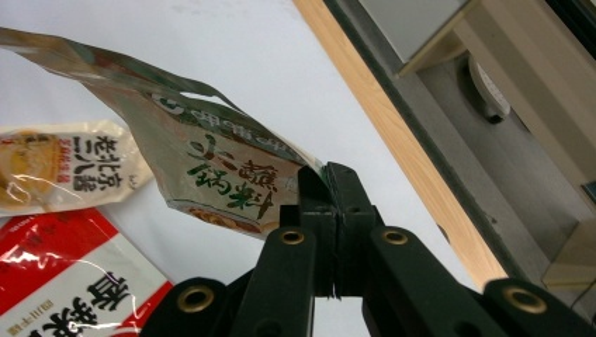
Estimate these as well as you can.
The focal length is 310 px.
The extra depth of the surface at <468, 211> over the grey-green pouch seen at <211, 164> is 120.4 centimeters.
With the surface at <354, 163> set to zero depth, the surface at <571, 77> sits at 61.7 centimeters.
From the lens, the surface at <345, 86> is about 44.5 centimeters away.
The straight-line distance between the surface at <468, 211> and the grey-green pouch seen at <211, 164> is 145.4 centimeters.
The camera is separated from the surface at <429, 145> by 140.7 centimeters.
